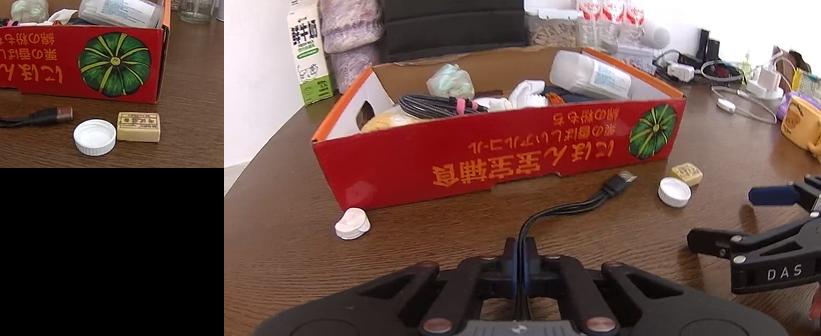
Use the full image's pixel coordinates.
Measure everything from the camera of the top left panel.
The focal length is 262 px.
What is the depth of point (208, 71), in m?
0.290
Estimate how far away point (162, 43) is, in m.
0.197
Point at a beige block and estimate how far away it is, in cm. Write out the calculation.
Location: (139, 131)
Edges: (116, 126), (160, 128)
Size in pixels = sqrt((160 - 116)^2 + (128 - 126)^2) = 44 px
Physical size: about 3.2 cm
Distance = focal length * physical size / size in pixels = 262 * 3.2 / 44 = 19.1 cm
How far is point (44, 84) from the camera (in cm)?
22.9
